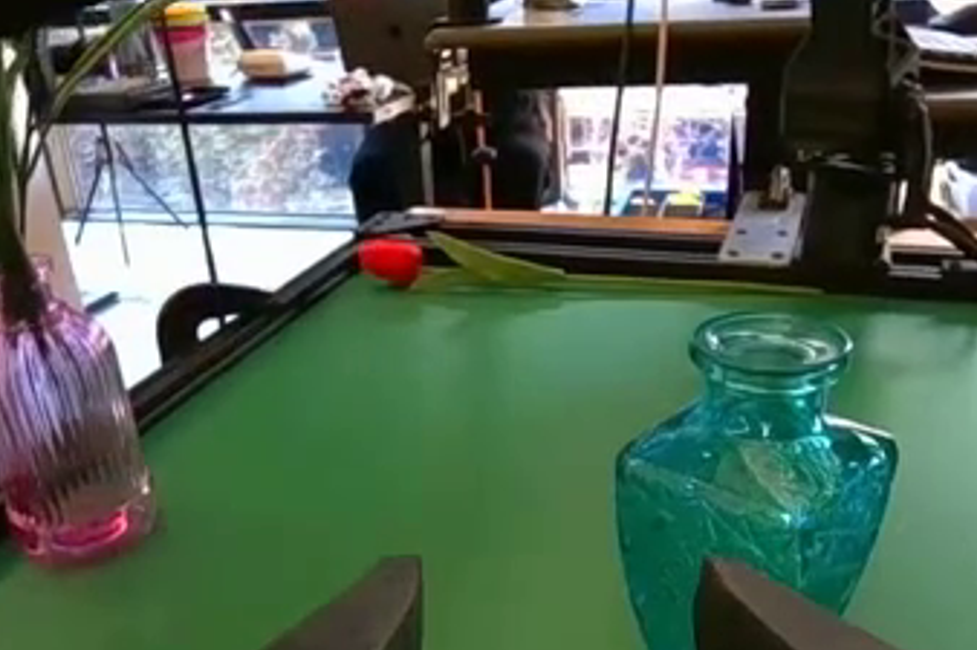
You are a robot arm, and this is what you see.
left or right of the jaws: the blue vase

right

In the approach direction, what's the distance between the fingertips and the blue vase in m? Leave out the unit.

0.155

